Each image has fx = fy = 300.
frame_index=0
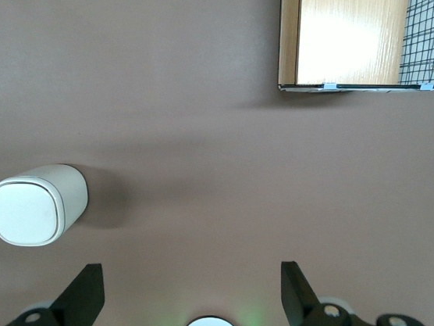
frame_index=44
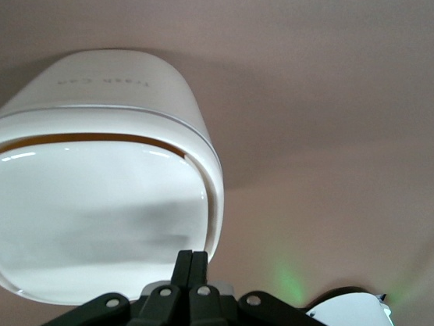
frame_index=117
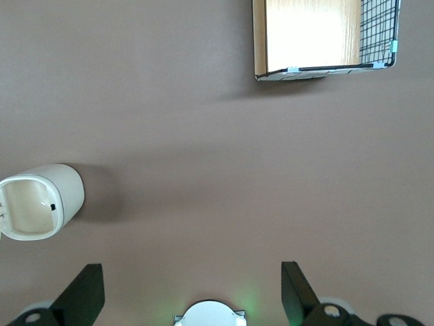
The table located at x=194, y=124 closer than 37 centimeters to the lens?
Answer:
No
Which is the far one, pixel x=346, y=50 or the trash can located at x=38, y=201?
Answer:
The trash can located at x=38, y=201
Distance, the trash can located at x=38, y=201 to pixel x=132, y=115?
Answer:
25.6 centimeters
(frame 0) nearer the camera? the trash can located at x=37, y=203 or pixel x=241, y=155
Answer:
The trash can located at x=37, y=203
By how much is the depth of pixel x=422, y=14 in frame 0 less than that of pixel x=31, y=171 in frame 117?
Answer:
18.9 centimeters
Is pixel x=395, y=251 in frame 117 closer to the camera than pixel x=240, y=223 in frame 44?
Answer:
No
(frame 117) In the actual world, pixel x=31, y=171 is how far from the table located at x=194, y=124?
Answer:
34.8 centimeters
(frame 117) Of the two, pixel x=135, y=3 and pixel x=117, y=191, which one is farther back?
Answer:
Pixel x=117, y=191
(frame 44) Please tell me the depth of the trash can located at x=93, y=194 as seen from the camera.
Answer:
13.8 centimeters
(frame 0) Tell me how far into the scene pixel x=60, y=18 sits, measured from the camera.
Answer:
58.3 centimeters
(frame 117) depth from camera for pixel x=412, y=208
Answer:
73.4 centimeters
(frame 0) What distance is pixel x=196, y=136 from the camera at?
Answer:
63.8 centimeters
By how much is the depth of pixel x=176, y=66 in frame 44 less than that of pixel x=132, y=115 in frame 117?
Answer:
42.5 centimeters
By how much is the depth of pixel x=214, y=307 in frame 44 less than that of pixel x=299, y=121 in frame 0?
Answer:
52.9 centimeters
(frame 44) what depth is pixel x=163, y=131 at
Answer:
13.0 centimeters
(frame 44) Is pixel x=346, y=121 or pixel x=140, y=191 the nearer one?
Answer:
Pixel x=140, y=191
